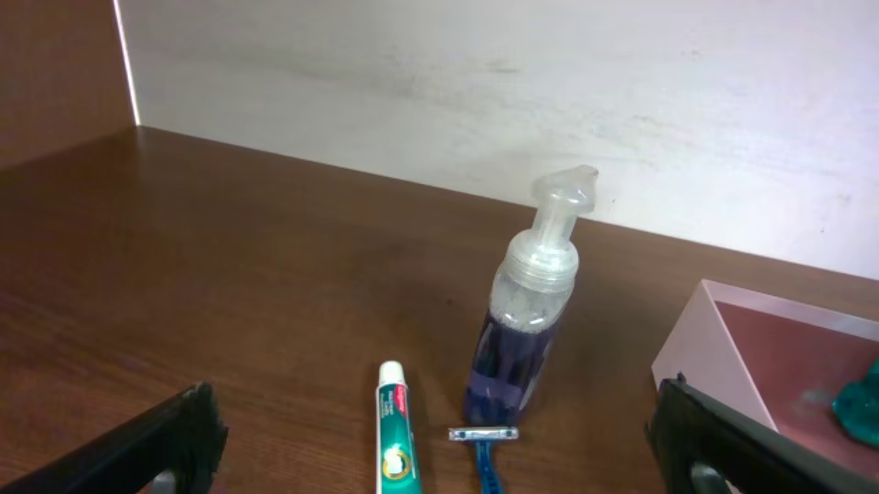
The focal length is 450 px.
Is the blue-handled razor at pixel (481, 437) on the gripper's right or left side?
right

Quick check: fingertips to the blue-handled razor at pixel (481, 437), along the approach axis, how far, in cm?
13.3 cm

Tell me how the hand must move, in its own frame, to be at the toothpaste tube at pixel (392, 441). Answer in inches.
left 1.1 in, down 5.7 in, forward 4.5 in

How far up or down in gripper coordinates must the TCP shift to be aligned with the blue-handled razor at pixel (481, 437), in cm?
down 16.3 cm

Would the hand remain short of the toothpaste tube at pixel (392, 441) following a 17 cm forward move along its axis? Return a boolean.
false

